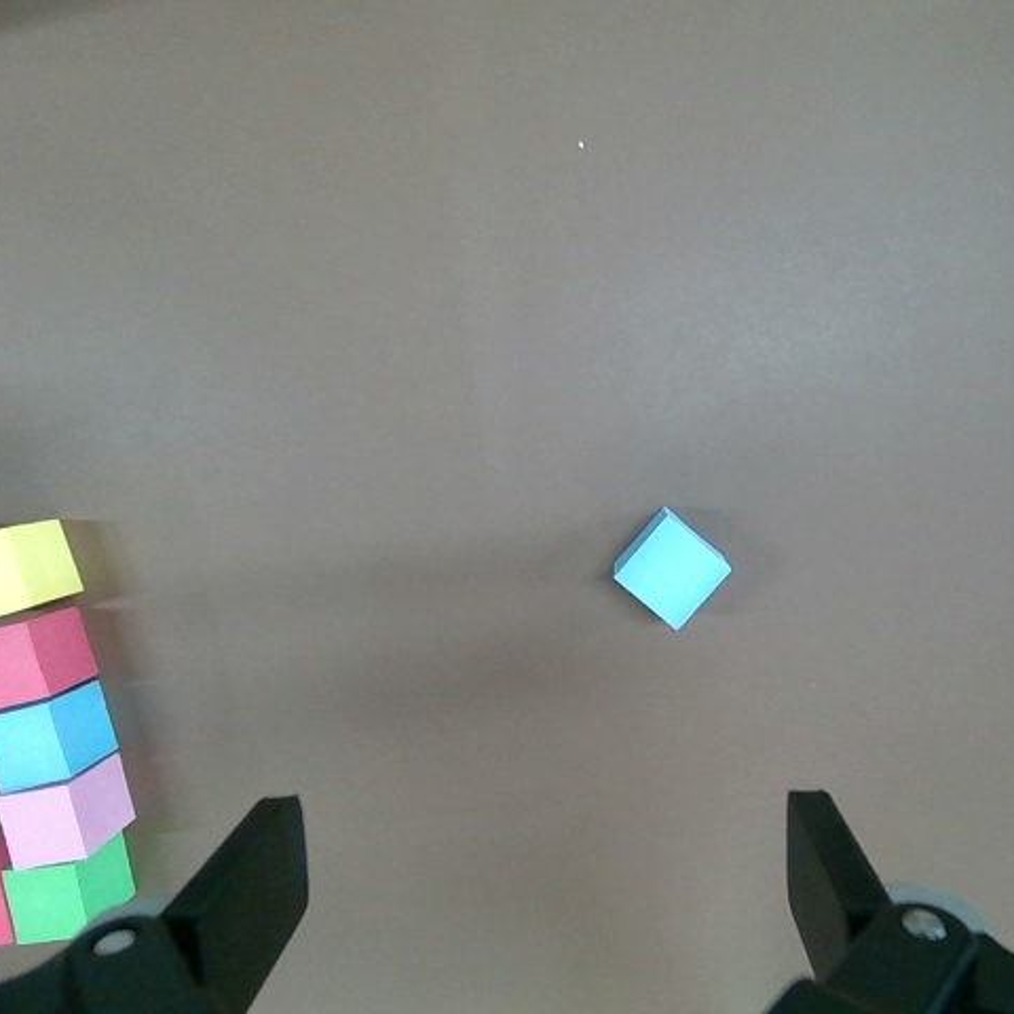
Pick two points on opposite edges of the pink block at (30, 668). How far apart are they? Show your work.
Real size: about 6.0 cm
Edge pixels: (18, 625), (39, 700)
Size in pixels = sqrt((39 - 18)^2 + (700 - 625)^2) = 78 px
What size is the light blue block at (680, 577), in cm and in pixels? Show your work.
Real size: about 6.4 cm
Edge pixels: (636, 540), (705, 599)
Size in pixels = sqrt((705 - 636)^2 + (599 - 540)^2) = 91 px
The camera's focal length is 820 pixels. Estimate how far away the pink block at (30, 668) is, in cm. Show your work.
Depth = focal length * real size / size in pixels = 820 * 6.0 / 78 = 63.1 cm
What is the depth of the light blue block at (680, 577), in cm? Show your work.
Depth = focal length * real size / size in pixels = 820 * 6.4 / 91 = 57.7 cm
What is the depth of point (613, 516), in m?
0.637
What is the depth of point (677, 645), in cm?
64.6
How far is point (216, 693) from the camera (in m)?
0.670
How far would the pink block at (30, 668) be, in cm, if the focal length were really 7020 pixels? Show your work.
Depth = focal length * real size / size in pixels = 7020 * 6.0 / 78 = 540.0 cm
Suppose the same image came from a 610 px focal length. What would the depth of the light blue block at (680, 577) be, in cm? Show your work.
Depth = focal length * real size / size in pixels = 610 * 6.4 / 91 = 42.9 cm
